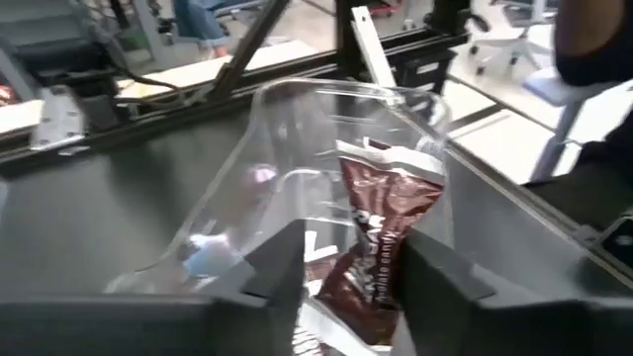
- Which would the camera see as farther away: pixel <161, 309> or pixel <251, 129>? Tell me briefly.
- Farther: pixel <251, 129>
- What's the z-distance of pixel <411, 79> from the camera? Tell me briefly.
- Around 53.7 centimetres.
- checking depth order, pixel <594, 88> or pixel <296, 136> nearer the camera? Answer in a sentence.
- Pixel <296, 136> sits closer.
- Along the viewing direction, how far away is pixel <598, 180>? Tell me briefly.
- Somewhere near 50.0 centimetres.
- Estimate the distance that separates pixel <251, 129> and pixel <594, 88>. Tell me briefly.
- Close to 57.9 centimetres.
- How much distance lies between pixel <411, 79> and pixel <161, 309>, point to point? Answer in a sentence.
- That's roughly 56.2 centimetres.
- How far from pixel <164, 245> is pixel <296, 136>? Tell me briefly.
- roughly 17.0 centimetres
